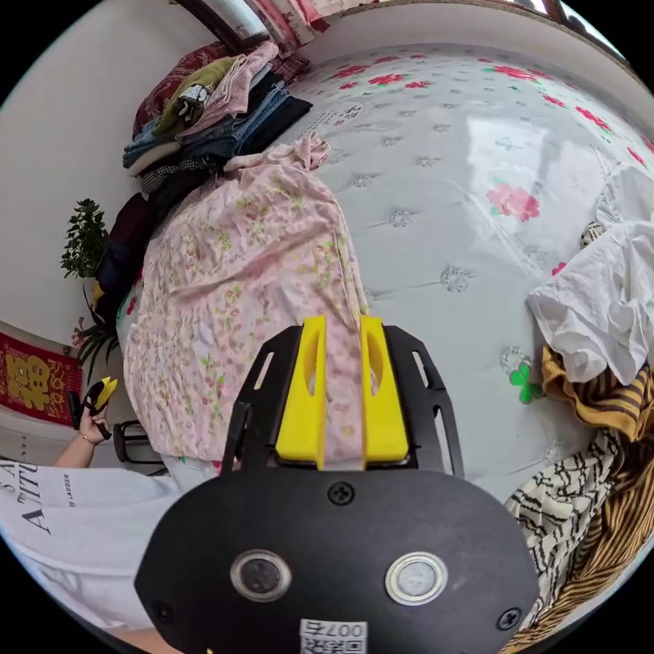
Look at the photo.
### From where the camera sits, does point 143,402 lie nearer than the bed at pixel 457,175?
No

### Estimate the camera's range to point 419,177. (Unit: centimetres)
38.0

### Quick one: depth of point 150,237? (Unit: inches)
41.1

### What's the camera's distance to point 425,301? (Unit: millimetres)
313

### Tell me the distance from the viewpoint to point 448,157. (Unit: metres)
0.364

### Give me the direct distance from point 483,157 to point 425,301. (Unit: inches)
15.7

